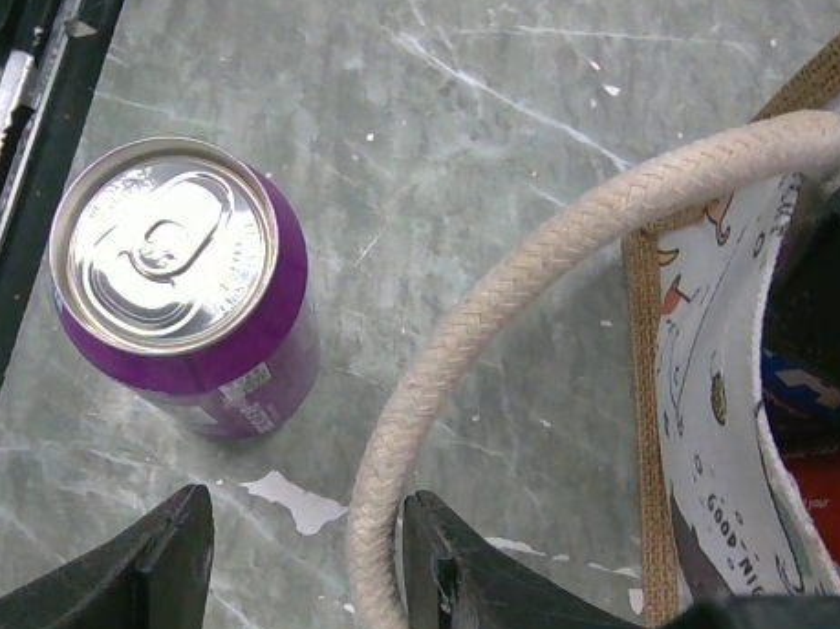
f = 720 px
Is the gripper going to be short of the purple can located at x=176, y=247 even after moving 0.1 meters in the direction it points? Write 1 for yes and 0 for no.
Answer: 0
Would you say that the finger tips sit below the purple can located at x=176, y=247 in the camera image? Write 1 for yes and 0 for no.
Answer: 1
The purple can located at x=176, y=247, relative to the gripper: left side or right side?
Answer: left
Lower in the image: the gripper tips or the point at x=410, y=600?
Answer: the point at x=410, y=600
